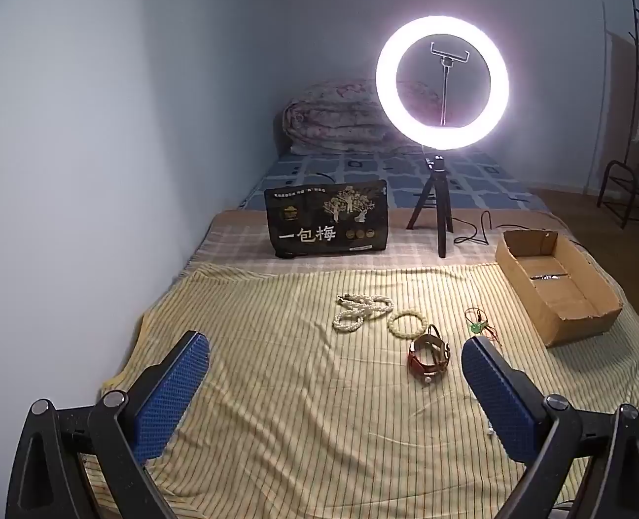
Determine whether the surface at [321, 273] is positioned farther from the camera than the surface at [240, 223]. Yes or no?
no
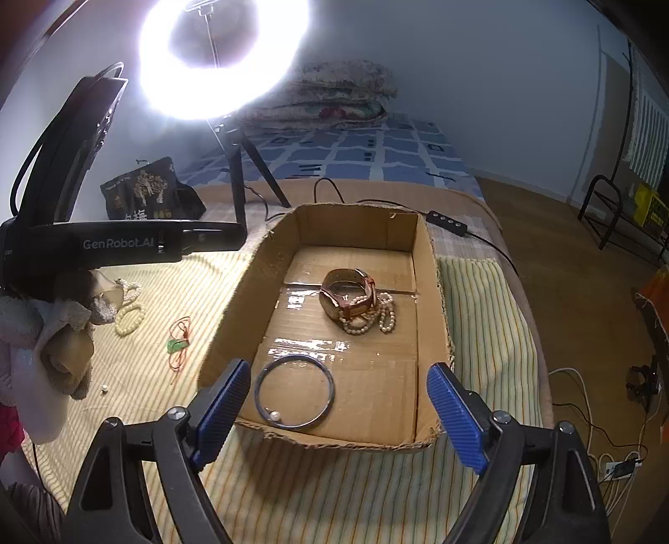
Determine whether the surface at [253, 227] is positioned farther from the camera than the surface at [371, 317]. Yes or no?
yes
